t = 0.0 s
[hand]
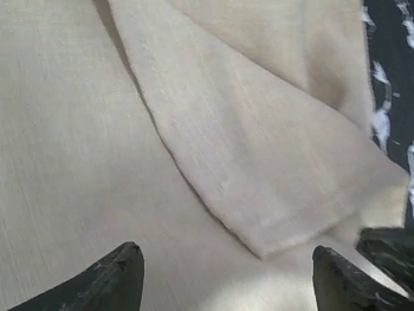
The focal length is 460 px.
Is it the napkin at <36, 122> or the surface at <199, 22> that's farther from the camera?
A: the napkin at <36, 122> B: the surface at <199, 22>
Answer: B
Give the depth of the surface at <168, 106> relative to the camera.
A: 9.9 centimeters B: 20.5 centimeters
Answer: B
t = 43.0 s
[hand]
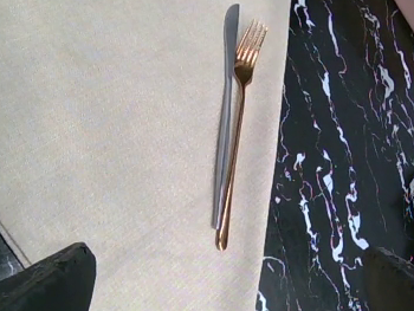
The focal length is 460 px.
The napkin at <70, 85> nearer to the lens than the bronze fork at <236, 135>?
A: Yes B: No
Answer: A
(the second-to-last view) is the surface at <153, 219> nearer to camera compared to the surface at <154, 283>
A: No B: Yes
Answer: A
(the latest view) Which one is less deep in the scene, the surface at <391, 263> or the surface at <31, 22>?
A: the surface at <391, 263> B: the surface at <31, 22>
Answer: A
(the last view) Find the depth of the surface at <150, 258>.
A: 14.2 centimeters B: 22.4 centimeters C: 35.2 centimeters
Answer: C
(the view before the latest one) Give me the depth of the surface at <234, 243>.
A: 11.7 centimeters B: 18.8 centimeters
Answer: B
